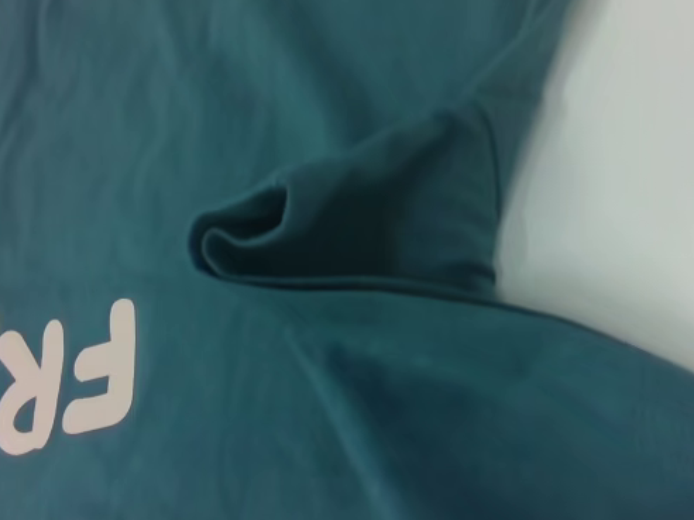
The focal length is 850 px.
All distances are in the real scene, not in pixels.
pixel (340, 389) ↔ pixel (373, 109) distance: 100 millimeters
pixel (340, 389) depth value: 245 millimeters
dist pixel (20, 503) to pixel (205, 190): 132 millimeters
